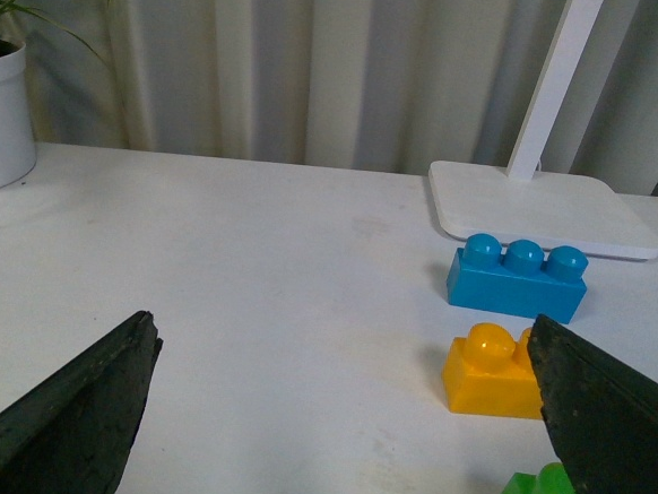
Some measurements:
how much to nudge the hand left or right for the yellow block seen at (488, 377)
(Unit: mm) For the yellow block seen at (488, 377): 105 mm right.
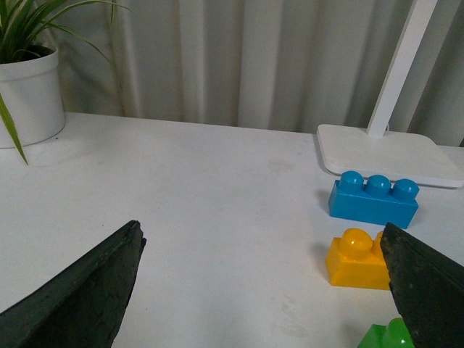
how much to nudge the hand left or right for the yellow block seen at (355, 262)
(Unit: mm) For the yellow block seen at (355, 262): 105 mm right.
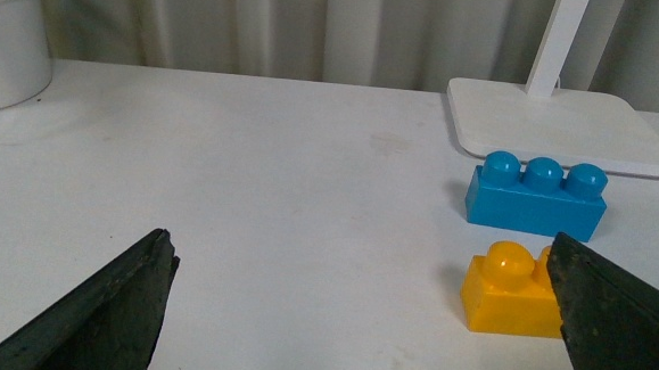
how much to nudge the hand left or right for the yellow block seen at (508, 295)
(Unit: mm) For the yellow block seen at (508, 295): 105 mm right.
